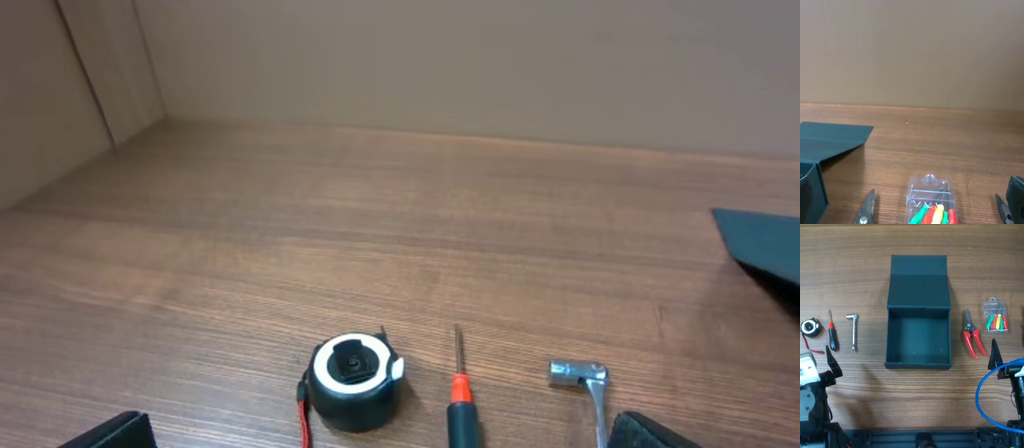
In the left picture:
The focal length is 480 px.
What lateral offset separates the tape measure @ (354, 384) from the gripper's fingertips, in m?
0.017 m left
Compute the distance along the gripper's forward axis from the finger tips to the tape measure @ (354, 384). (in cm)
13.7 cm
